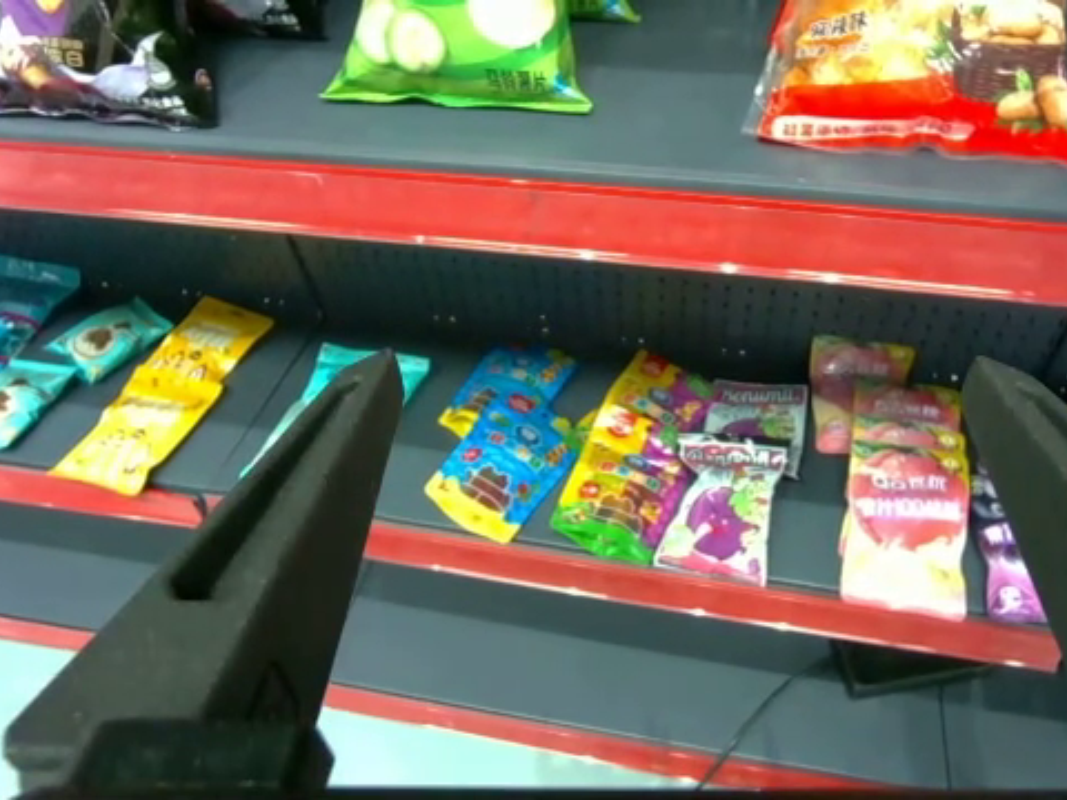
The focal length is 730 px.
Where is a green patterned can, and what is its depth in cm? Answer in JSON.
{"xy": [443, 52], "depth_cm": 43.0}
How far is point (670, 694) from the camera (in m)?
1.012
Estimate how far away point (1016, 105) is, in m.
0.385
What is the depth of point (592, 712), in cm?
100.1
